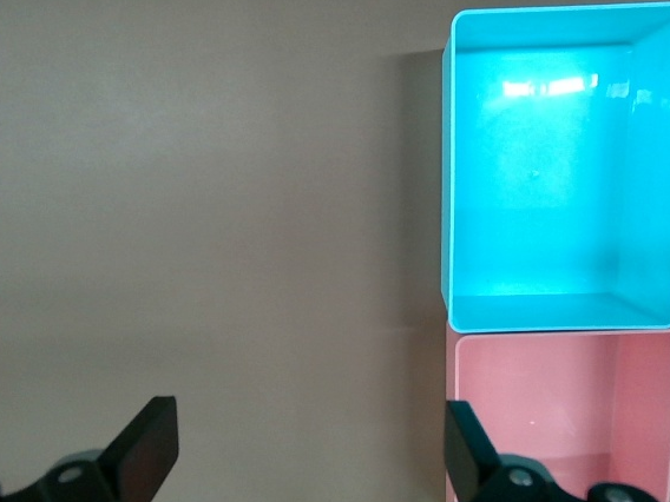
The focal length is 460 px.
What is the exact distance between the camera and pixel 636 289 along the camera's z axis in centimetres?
52.7

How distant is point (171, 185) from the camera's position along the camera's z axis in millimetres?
565

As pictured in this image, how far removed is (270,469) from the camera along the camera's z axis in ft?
2.066

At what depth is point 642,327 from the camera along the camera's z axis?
47.0 cm

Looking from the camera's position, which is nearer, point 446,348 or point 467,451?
point 467,451

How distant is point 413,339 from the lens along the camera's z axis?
1.922 feet

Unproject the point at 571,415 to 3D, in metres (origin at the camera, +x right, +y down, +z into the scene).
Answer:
(0.312, 0.217, 0.595)

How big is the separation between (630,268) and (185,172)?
55.0 cm

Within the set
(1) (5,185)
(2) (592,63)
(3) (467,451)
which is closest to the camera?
(3) (467,451)

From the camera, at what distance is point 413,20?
0.516 meters

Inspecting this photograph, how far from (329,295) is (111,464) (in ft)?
1.534

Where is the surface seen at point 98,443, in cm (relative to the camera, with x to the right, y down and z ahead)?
(-32.6, 26.6, 63.5)

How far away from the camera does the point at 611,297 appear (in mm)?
553

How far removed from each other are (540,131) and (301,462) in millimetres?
528

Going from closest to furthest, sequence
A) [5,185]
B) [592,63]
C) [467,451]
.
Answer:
1. [467,451]
2. [592,63]
3. [5,185]

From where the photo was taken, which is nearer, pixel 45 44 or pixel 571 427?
pixel 45 44

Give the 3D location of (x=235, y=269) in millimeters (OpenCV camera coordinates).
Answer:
(-126, 23, 580)

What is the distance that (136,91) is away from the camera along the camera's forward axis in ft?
1.792

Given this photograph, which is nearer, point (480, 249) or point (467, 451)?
point (467, 451)

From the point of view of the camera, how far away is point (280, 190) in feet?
1.836

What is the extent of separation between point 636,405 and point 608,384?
41 mm

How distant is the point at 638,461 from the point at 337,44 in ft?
2.038

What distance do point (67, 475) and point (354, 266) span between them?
0.475 m
